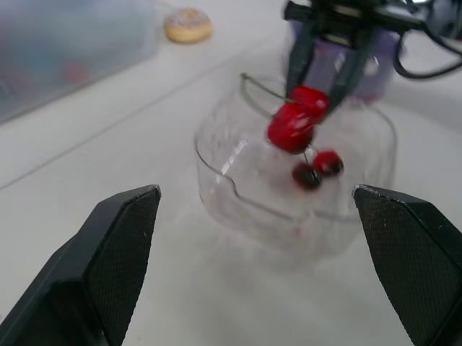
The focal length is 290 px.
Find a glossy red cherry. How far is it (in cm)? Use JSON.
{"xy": [291, 130], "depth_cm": 19.3}
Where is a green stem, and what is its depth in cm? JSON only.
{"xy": [291, 101], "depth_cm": 19.7}
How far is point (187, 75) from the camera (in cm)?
43.2
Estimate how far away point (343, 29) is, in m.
0.211
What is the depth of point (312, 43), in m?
0.217
